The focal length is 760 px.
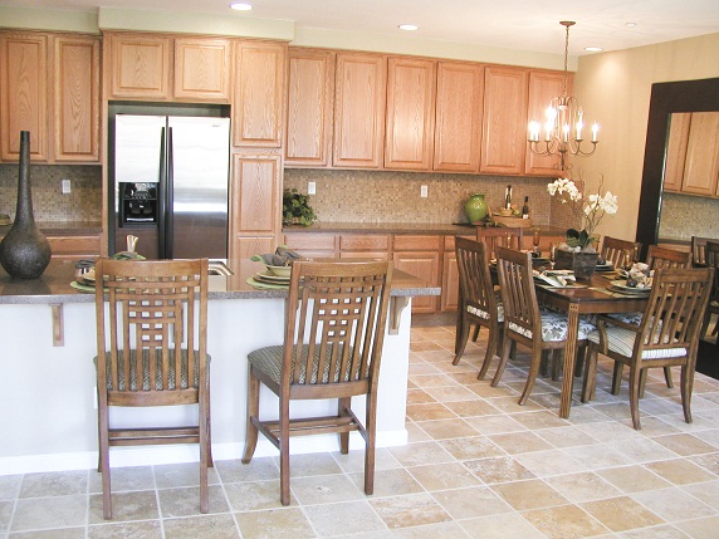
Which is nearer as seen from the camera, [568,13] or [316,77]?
[568,13]

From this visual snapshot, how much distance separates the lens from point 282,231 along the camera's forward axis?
6.06m

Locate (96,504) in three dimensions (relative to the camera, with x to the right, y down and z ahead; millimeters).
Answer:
(-1064, 950, 3083)

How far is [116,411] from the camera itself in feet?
11.2

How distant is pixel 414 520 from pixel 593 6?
3.47 m

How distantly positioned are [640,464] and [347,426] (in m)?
1.54

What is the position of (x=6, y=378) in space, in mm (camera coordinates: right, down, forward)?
(-1521, 472, 3292)

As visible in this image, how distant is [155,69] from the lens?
565 centimetres

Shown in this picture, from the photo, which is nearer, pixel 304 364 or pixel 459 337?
pixel 304 364

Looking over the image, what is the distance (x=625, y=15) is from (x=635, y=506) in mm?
3301

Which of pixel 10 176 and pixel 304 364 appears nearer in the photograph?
pixel 304 364

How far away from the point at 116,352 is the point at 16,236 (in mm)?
825

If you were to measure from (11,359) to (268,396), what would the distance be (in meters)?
1.13

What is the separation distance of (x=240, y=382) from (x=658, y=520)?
6.29 ft

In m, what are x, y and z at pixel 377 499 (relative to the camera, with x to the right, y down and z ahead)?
(0.08, 0.98, 3.24)

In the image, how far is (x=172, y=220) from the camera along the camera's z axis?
5703 mm

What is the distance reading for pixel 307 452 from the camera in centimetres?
369

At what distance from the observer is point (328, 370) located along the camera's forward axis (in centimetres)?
315

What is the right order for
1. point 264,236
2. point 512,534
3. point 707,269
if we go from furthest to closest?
1. point 264,236
2. point 707,269
3. point 512,534

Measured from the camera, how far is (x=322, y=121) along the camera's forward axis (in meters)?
6.32

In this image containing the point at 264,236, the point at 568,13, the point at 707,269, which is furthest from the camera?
the point at 264,236

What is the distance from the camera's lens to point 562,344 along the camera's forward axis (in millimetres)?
4541

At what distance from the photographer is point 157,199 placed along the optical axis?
5.68 meters
